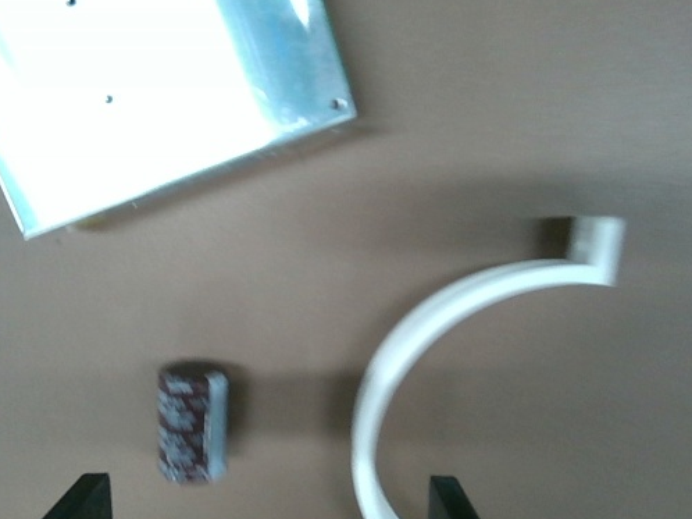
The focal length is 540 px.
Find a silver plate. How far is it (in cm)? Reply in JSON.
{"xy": [114, 80], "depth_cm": 18.4}
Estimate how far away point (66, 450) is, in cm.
26.2
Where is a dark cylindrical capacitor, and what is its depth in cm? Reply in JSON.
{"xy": [192, 402], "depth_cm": 22.1}
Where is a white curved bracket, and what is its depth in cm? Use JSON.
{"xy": [596, 238], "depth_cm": 19.9}
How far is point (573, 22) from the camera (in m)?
0.20
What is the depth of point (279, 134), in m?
0.18
